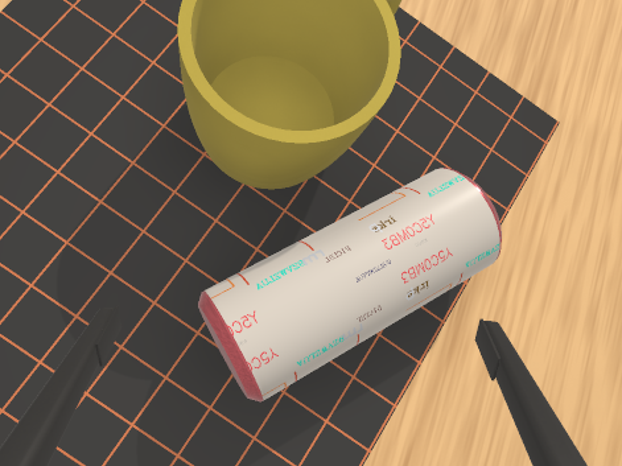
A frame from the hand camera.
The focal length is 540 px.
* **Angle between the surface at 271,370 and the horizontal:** 37°
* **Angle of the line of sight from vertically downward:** 18°
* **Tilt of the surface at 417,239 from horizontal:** 2°
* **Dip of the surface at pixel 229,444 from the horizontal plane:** 0°
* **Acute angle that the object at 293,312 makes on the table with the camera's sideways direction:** 30°
